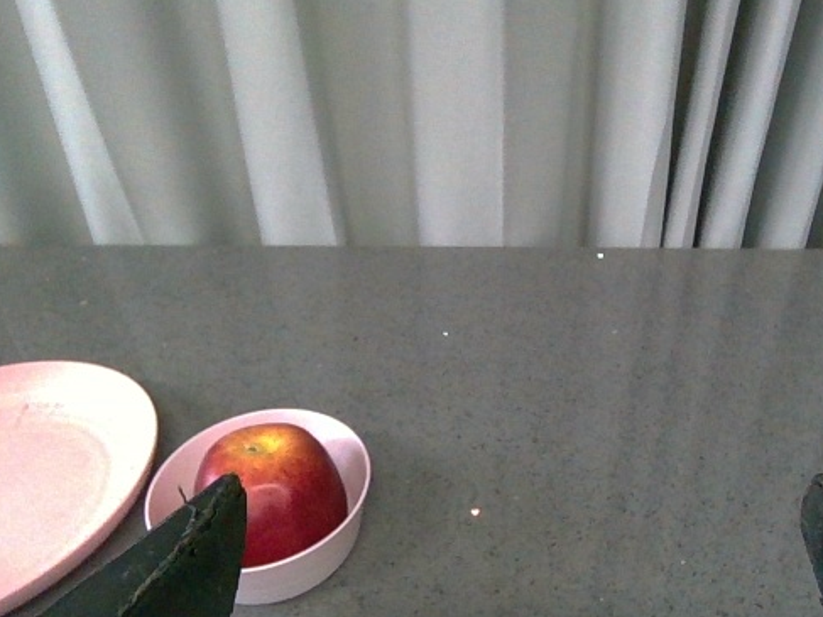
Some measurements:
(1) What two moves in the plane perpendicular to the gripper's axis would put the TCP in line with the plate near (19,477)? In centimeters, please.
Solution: You'd move 29.9cm to the left and 22.1cm down.
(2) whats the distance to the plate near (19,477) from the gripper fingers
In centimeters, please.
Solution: That's about 45.0cm.
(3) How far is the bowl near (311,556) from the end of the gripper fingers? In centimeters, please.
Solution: 26.5cm.
